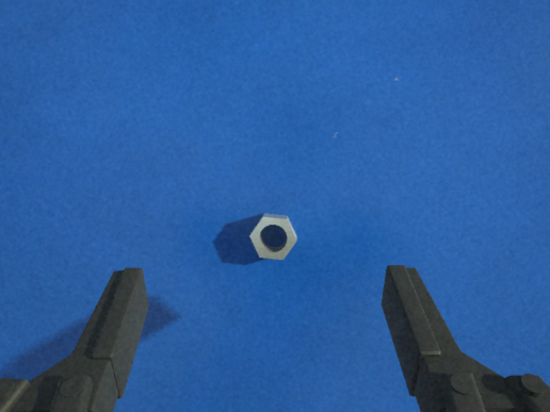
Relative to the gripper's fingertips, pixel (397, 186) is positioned 5.3 cm to the right, 0.3 cm up and 5.1 cm forward.
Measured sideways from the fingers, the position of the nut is 0.2 cm to the right.
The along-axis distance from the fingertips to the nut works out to 3.9 cm.
